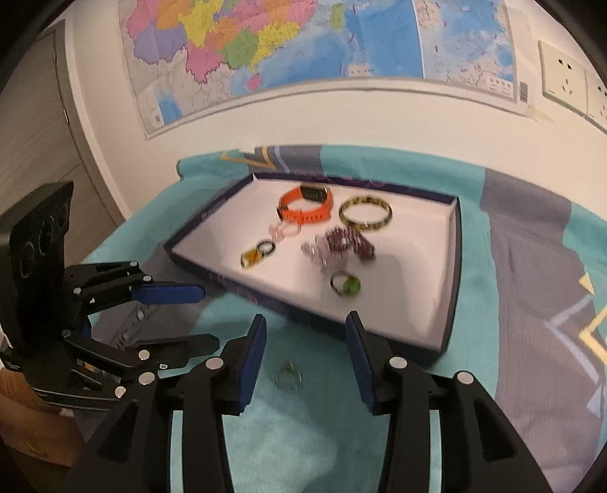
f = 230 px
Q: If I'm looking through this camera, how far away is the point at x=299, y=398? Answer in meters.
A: About 0.137 m.
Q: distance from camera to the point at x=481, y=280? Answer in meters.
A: About 0.169 m.
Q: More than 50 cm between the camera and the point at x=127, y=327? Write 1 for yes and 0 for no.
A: 0
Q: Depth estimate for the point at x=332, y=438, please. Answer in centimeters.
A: About 11.3 cm.
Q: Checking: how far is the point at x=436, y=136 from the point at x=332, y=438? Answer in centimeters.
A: About 35.8 cm.
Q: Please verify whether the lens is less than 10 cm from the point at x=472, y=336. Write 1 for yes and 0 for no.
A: 0
